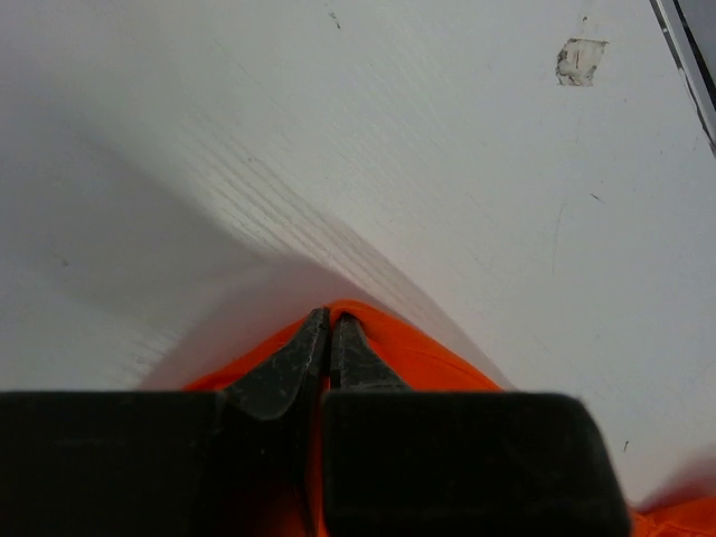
Prompt: Looking at this photo, is pixel 220,229 or pixel 665,111 farther from where the picture was taken?
Response: pixel 665,111

Prompt: Estimate the distance between the camera and pixel 515,33.
Response: around 18.8 centimeters

Prompt: Tell me how far into the scene pixel 567,105 sits, measured from the camera.
Response: around 21.0 centimeters

Prompt: Relative to the camera, is pixel 558,86 nearer than pixel 217,52?
Response: no

Prompt: Guess how far pixel 393,339 is from the lens.
Response: around 17.8 centimeters

Prompt: how far away is pixel 515,33 from pixel 665,111
Response: around 11.6 centimeters

